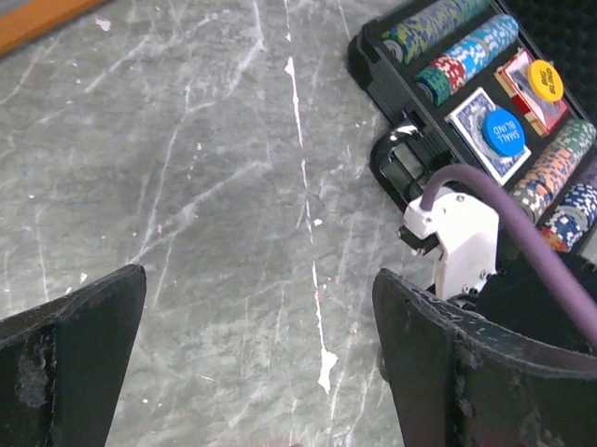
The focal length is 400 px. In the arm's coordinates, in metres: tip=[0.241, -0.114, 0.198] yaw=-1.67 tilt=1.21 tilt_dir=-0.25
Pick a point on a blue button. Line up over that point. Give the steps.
Blue button: at (503, 132)
Going straight down, the gripper lands at: (174, 311)
Offset right in the picture ≈ 0.290 m
Offset up in the picture ≈ 0.179 m
Picture right, in the arm's axes = (cos(yaw), sin(yaw)) = (cos(-1.67), sin(-1.67)) = (-0.099, -0.995)
Picture up, in the arm's axes = (-sin(yaw), cos(yaw)) = (0.995, -0.099)
Move = offset right × picture right + offset up × picture up = 0.290 × (-0.099, -0.995) + 0.179 × (0.995, -0.099) = (0.149, -0.306) m
Target = tip + move = (0.241, -0.114) + (0.149, -0.306) = (0.390, -0.420) m
Distance to move = √(0.149² + (-0.306)²) = 0.340 m
Lined up before moving (within 0.02 m)? 0.340 ≥ 0.02, so no
